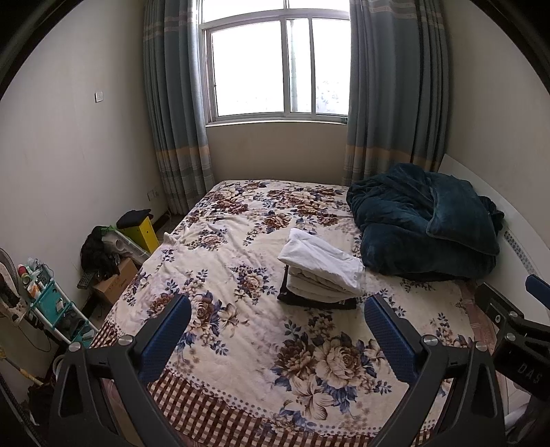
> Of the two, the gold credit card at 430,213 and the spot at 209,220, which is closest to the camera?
not visible
> What's the distance from my viewpoint to the spot at 219,378? In feet, please. Leave out the unit.
1.9
> is there a teal blanket here
yes
> Guess how far the bed at 241,330 is from the lens. In feet, please. Leave out the unit.
2.5
